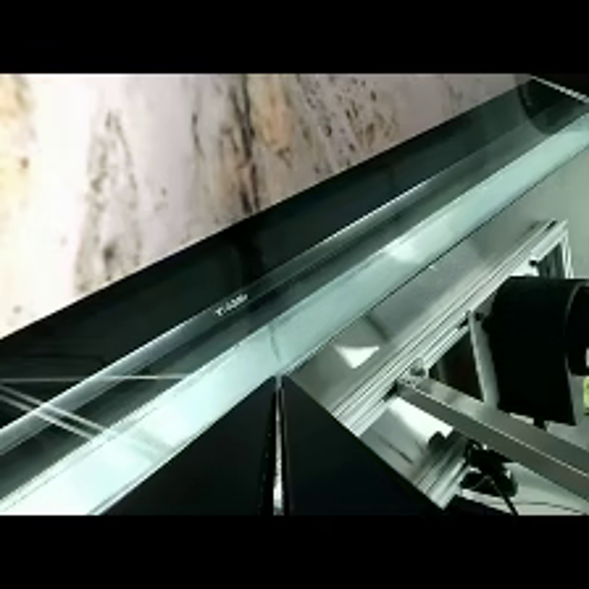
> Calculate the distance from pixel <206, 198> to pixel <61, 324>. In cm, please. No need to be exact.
13 cm
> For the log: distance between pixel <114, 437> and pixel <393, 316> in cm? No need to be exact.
27 cm
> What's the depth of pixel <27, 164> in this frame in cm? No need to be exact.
33 cm
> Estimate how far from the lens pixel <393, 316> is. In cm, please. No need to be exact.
55 cm
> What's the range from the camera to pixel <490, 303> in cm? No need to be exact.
61 cm
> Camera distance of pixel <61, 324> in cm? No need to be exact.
35 cm
